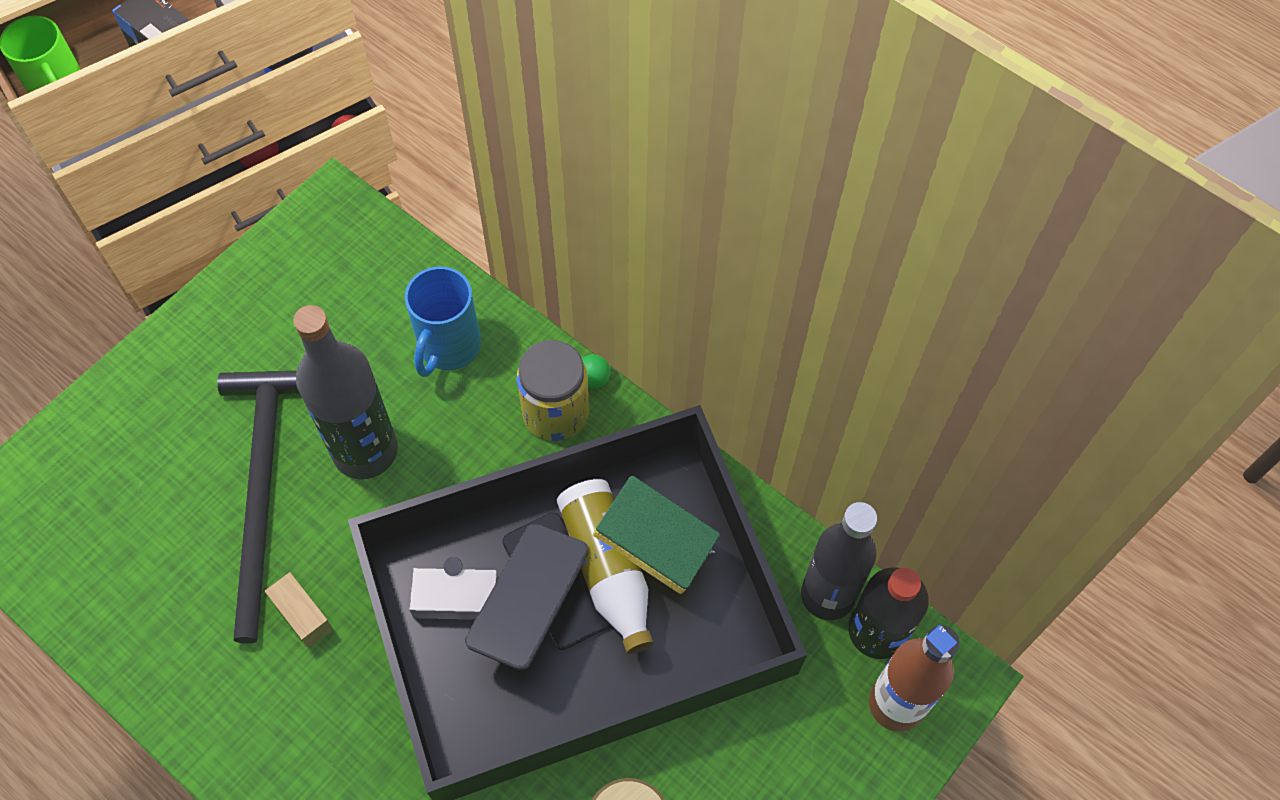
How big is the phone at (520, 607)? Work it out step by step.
True span ≈ 15.2 cm
Edge pixels: (493, 659), (559, 533)
Apparent span = √((559 - 493)² + (659 - 533)²) = 142 px
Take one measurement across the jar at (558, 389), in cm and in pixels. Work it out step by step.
True span ≈ 7.4 cm
Edge pixels: (519, 392), (587, 388)
Apparent span = √((587 - 519)² + (392 - 388)²) = 68 px
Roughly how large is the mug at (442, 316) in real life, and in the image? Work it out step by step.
True span ≈ 12.3 cm
Edge pixels: (435, 267), (450, 369)
Apparent span = √((450 - 435)² + (369 - 267)²) = 103 px
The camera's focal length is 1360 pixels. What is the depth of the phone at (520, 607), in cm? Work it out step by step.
Distance = focal length · true span / apparent span = 1360 · 15.2 / 142 = 145.6 cm
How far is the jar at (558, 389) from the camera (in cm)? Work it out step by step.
Distance = focal length · true span / apparent span = 1360 · 7.4 / 68 = 148.0 cm
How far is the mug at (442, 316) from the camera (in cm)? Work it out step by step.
Distance = focal length · true span / apparent span = 1360 · 12.3 / 103 = 162.4 cm
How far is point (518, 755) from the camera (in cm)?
133.4
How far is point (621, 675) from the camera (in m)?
1.443
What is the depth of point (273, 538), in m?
1.510
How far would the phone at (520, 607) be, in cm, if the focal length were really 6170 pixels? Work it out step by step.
Distance = focal length · true span / apparent span = 6170 · 15.2 / 142 = 660.5 cm
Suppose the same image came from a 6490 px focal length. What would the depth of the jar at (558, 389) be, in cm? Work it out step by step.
Distance = focal length · true span / apparent span = 6490 · 7.4 / 68 = 706.3 cm
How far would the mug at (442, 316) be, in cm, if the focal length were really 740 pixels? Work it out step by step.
Distance = focal length · true span / apparent span = 740 · 12.3 / 103 = 88.4 cm
